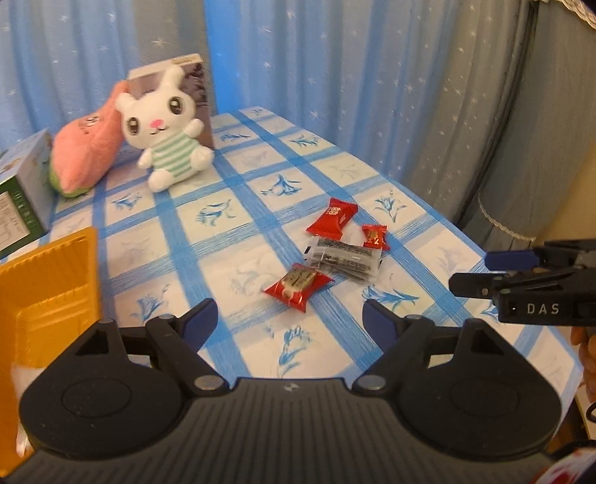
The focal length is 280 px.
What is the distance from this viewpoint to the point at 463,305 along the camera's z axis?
0.28 metres

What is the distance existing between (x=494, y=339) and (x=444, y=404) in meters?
0.04

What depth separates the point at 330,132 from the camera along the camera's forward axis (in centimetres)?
80.1

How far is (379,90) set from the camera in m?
0.77

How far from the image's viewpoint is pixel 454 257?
330mm

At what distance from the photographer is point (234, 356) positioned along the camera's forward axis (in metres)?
0.24

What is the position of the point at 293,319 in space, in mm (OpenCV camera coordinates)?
(2, 85, 275)

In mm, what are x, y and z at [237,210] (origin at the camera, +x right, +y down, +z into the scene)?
(-75, -35, 385)

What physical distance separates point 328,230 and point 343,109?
1.790 feet

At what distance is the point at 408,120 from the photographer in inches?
34.65

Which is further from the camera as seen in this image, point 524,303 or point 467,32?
point 467,32

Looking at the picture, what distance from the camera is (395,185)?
0.44 m

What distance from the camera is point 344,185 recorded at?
0.43m

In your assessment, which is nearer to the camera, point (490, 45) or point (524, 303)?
point (524, 303)

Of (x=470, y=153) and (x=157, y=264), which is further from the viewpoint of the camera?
(x=470, y=153)

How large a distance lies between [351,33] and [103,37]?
642 mm

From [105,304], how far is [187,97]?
0.33 meters

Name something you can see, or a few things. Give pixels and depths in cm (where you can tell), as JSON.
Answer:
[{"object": "red packet", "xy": [332, 218], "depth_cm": 34.6}, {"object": "orange tray", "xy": [45, 294]}, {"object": "small red candy", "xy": [375, 235], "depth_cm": 33.4}]
